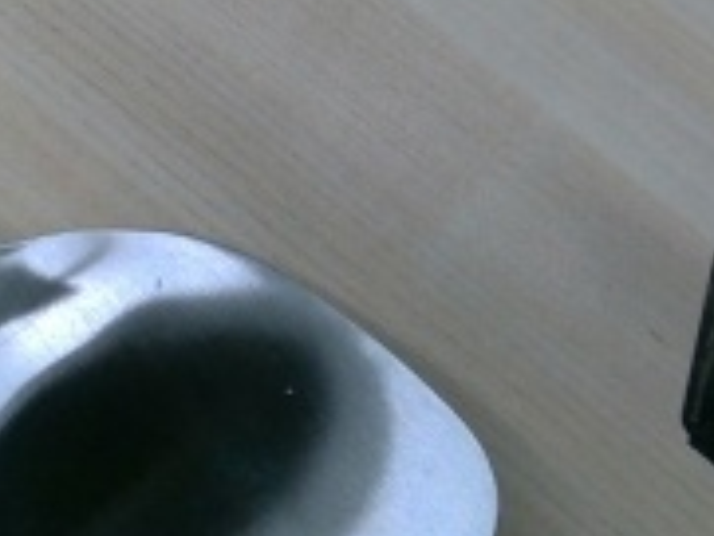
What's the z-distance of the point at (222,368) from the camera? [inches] approximately 4.4 inches
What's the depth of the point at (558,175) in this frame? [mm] approximately 144 millimetres
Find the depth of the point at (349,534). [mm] approximately 109 millimetres
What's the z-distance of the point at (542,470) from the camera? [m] approximately 0.137 metres
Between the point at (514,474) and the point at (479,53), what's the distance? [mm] approximately 67 millimetres
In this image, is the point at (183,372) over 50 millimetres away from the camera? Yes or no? yes
